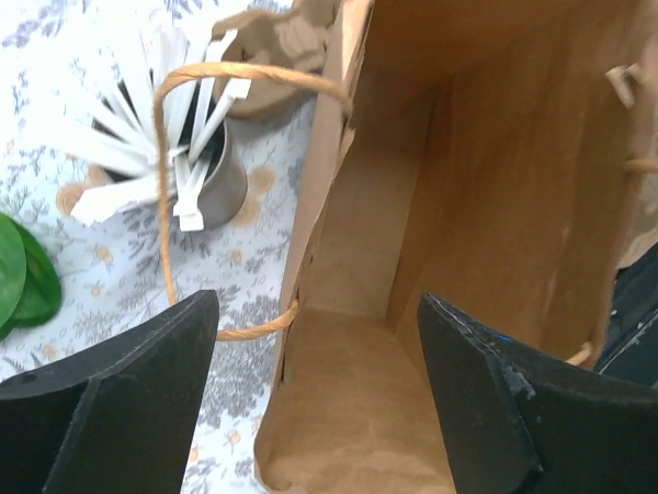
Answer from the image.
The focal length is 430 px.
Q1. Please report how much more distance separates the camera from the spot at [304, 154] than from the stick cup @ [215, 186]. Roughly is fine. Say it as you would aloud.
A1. one hundred fifty-three millimetres

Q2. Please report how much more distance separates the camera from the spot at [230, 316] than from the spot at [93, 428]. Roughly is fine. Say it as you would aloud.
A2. three hundred ninety-eight millimetres

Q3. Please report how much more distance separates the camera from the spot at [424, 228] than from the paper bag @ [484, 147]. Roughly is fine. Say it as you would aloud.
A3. one hundred millimetres

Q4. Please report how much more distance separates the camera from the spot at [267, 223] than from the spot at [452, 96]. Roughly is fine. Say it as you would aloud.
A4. eighty-two millimetres

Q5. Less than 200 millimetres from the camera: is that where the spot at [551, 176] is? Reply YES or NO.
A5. NO

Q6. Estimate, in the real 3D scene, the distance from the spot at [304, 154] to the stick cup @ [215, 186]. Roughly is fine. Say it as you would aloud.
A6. one hundred seventy-five millimetres

